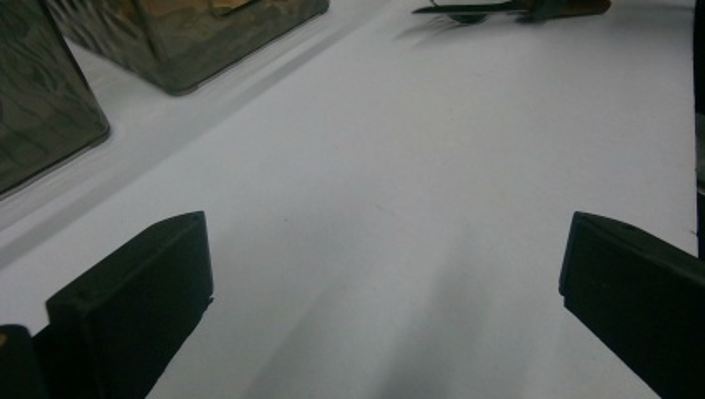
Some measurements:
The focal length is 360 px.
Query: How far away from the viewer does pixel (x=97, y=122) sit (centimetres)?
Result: 16.9 centimetres
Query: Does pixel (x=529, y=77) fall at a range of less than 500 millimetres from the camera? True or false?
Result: true
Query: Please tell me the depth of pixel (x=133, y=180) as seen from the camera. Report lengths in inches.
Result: 6.4 inches
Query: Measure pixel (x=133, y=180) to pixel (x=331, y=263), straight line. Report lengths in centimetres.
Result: 9.8 centimetres
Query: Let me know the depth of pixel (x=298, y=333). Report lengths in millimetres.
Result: 128 millimetres
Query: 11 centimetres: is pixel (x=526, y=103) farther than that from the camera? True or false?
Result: true
